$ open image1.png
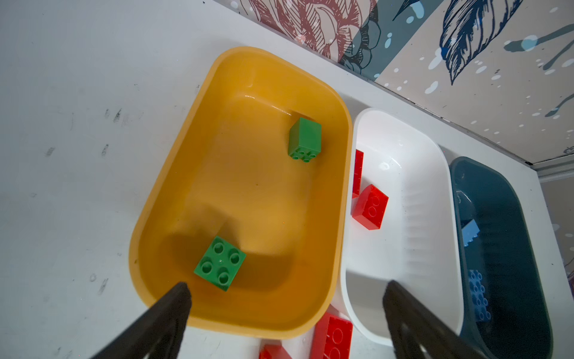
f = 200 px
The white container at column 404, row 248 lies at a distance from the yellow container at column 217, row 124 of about 30 cm.
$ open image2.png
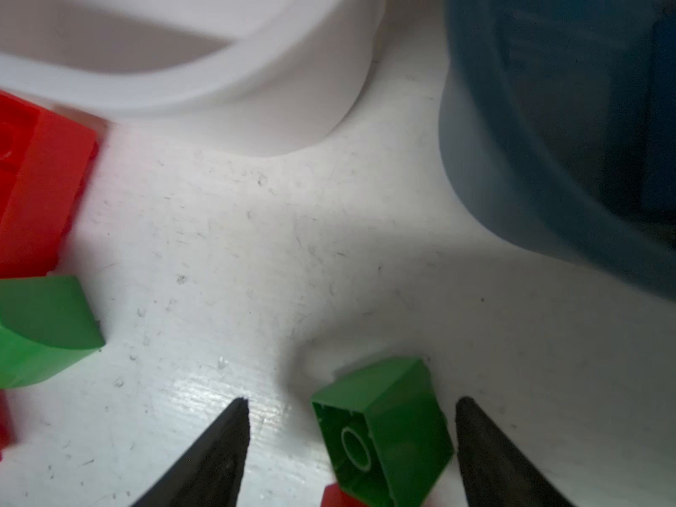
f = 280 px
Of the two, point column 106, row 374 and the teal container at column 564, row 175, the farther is point column 106, row 374.
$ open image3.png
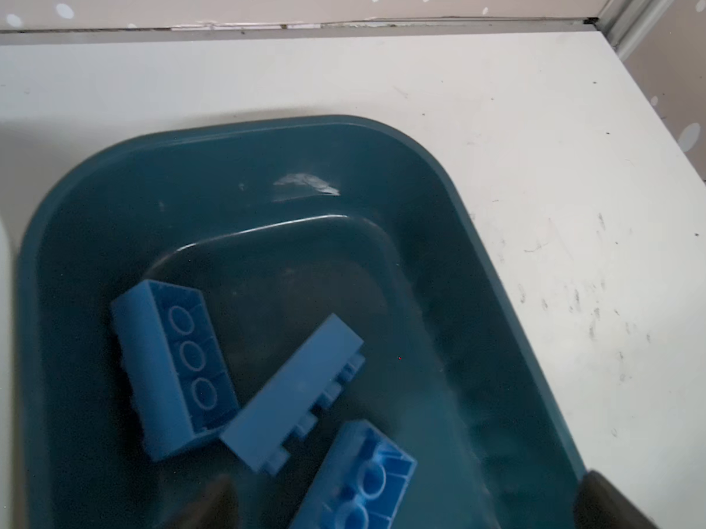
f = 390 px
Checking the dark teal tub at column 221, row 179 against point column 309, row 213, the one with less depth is the dark teal tub at column 221, row 179.
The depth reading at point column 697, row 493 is 20 cm.
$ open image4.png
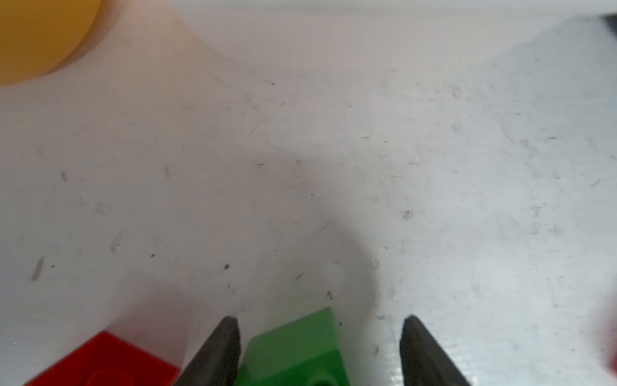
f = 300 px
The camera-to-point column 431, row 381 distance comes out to 8 cm.
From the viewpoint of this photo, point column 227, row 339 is 9 cm away.
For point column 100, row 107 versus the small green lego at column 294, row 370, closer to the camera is the small green lego at column 294, row 370.
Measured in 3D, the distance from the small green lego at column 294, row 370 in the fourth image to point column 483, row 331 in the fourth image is 8 cm.
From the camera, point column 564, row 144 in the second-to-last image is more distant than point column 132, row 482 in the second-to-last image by 14 cm.
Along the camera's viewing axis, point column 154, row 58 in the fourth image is 11 cm out.
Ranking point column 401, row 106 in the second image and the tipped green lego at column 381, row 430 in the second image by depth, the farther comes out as point column 401, row 106 in the second image.
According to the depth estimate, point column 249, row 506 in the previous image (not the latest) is 17 cm from the camera.
